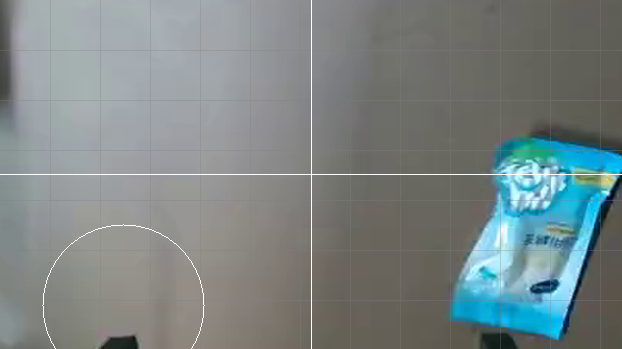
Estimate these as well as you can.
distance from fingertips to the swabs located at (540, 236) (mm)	340
